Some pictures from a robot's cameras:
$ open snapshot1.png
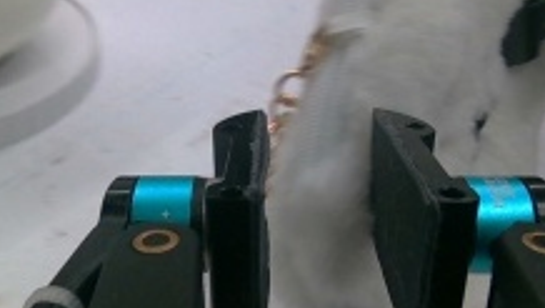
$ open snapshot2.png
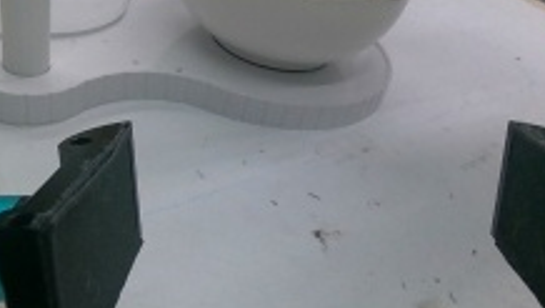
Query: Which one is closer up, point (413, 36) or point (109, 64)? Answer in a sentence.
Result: Of point (413, 36) and point (109, 64), the lower depth value goes to point (109, 64).
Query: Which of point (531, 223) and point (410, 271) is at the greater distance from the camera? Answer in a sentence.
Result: Looking at point (531, 223) and point (410, 271), the one further back is point (410, 271).
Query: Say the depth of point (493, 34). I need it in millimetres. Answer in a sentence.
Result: Point (493, 34) is at a depth of 500 millimetres.
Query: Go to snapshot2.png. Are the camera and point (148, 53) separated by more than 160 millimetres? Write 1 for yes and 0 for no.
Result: 1
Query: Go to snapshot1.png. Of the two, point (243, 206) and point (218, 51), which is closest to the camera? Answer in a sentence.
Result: In the comparison between point (243, 206) and point (218, 51), the closer to the camera is point (243, 206).
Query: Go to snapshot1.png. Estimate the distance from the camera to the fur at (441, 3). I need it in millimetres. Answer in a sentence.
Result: Along the camera's viewing axis, the fur at (441, 3) is 139 millimetres out.
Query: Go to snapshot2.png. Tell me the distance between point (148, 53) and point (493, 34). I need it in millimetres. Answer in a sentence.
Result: Measured in 3D, the distance from point (148, 53) to point (493, 34) is 349 millimetres.
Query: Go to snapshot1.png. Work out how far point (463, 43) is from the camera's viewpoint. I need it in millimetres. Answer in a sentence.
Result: Relative to the camera, point (463, 43) sits at a depth of 140 millimetres.
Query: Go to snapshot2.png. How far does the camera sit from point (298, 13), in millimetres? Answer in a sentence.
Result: From where the picture was taken, point (298, 13) is about 256 millimetres away.
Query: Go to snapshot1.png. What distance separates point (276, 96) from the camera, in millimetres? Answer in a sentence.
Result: The range from the camera to point (276, 96) is 292 millimetres.
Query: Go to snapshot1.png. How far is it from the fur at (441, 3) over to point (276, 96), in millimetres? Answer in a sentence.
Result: Point (276, 96) lies at a distance from the fur at (441, 3) of about 158 millimetres.
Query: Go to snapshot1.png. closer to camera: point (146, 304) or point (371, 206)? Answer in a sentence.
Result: Of point (146, 304) and point (371, 206), the one in front from the camera's view is point (146, 304).
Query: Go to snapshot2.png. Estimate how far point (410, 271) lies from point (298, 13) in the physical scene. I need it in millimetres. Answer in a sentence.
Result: The real-world distance between point (298, 13) and point (410, 271) is approximately 127 millimetres.
